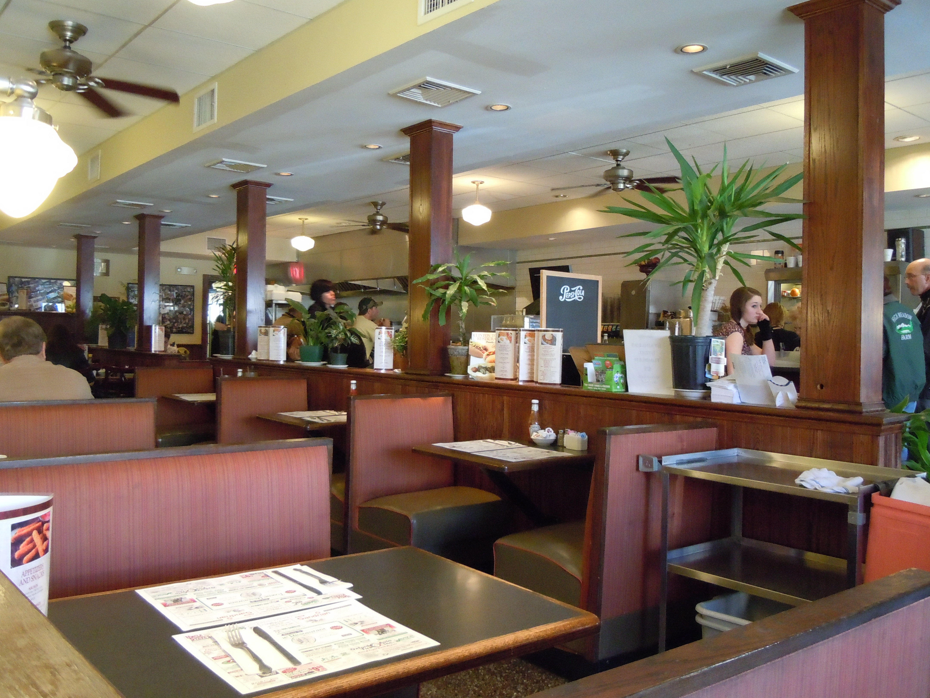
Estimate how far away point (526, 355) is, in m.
4.16
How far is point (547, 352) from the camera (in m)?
4.01
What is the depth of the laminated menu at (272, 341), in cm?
651.6
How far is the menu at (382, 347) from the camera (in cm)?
497.0
